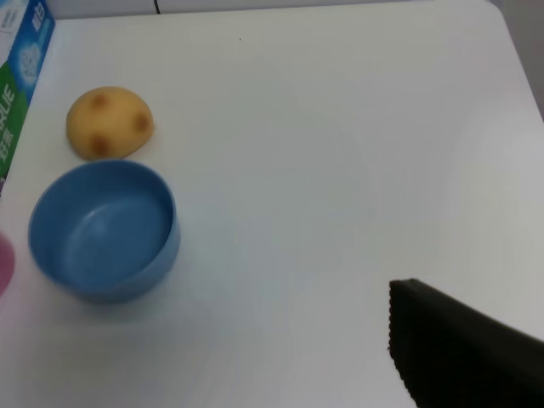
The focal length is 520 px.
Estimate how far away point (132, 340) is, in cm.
40.8
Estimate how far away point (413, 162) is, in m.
0.477
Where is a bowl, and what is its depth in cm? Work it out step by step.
Position in the image: (103, 228)
Endpoints: (96, 162), (111, 302)
Size in pixels = sqrt((111 - 96)^2 + (302 - 162)^2) = 141 px
Physical size: about 11.7 cm
Distance = focal length * physical size / size in pixels = 520 * 11.7 / 141 = 43.1 cm
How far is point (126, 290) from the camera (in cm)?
40.1
